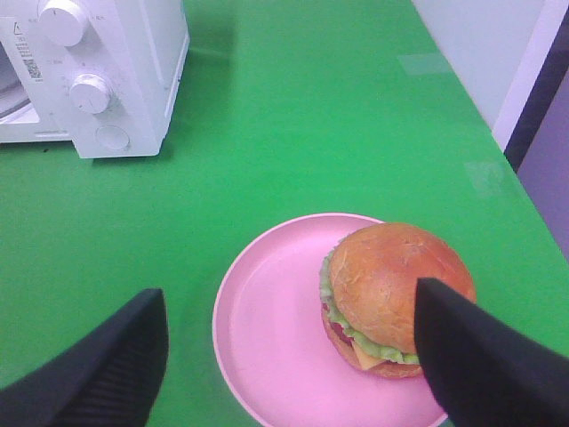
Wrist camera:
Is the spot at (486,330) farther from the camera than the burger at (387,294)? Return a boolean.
False
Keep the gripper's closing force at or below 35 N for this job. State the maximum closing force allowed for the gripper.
The maximum closing force allowed is 35 N.
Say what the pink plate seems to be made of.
Probably plastic.
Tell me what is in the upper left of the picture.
A white panel with round knobs
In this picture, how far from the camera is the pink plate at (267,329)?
It's about 388 mm away.
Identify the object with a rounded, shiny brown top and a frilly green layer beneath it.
It is a burger, possibly a toy one.
